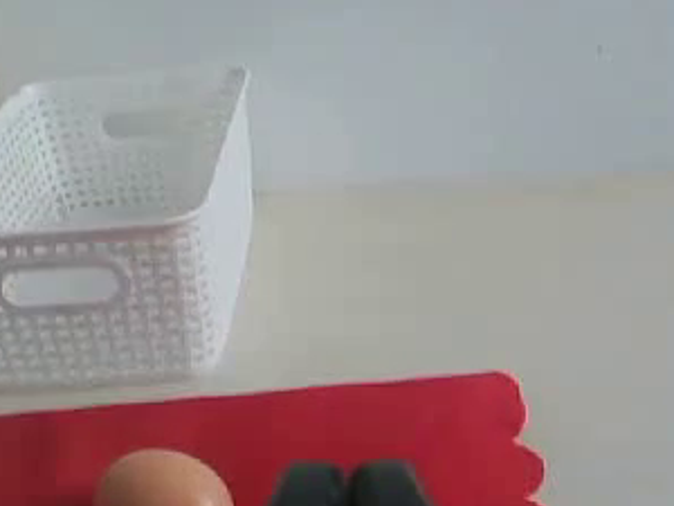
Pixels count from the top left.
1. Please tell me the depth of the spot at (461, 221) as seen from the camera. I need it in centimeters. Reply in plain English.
Looking through the camera, the spot at (461, 221) is about 65.8 centimeters away.
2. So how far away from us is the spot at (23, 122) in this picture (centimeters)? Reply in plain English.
The spot at (23, 122) lies at roughly 66.4 centimeters from the camera.
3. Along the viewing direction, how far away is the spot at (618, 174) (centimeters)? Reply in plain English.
In this image, the depth of the spot at (618, 174) is roughly 69.4 centimeters.
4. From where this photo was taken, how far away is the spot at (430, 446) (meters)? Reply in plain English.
The camera is separated from the spot at (430, 446) by 0.463 meters.
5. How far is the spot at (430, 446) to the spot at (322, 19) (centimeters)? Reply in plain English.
The distance from the spot at (430, 446) to the spot at (322, 19) is 30.1 centimeters.
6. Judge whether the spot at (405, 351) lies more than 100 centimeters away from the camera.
No.
